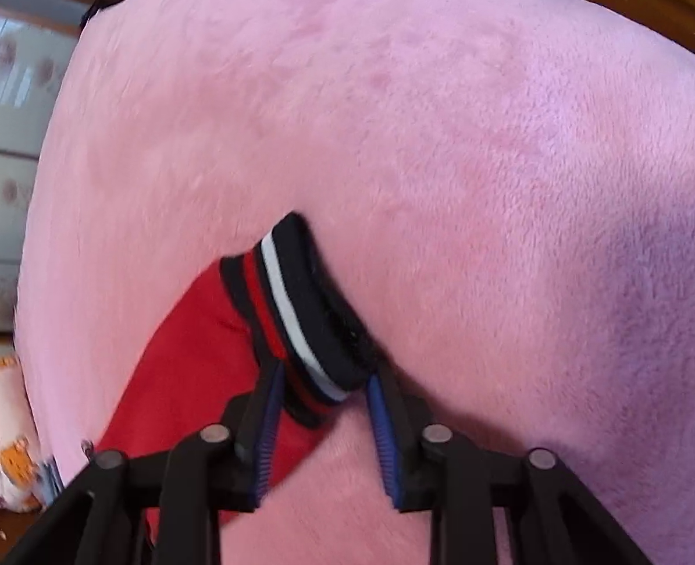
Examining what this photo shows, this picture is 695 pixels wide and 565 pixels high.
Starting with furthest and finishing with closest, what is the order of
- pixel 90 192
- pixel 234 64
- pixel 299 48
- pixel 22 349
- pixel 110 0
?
1. pixel 110 0
2. pixel 22 349
3. pixel 90 192
4. pixel 234 64
5. pixel 299 48

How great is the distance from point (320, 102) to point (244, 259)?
6.8 cm

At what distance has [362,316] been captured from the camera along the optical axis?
0.113 m

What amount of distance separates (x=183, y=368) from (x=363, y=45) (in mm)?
162

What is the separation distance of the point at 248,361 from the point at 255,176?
0.077 meters

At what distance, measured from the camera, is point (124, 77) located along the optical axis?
279 millimetres

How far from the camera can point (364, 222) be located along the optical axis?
11.4 centimetres

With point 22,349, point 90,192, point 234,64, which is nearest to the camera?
point 234,64

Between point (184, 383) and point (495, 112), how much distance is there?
0.169 m

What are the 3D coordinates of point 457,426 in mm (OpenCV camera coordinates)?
(32, 42, 94)

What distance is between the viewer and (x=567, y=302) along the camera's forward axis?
0.260 ft

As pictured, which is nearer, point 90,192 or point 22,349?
point 90,192

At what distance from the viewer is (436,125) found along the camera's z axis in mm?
100

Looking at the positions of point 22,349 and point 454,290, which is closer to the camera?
point 454,290

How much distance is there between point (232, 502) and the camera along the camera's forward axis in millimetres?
64

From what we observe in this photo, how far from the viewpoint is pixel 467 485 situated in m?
0.061

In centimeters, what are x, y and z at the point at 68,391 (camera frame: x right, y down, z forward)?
(-39.6, 16.1, 37.6)

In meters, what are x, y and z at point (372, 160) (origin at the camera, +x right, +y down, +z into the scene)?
(0.009, -0.040, 0.113)

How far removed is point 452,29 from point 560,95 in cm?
4.5

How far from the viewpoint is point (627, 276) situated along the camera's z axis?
0.069m

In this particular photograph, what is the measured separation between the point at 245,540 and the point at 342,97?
0.712 ft

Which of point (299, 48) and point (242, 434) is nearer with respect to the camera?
point (242, 434)

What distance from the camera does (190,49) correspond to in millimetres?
191
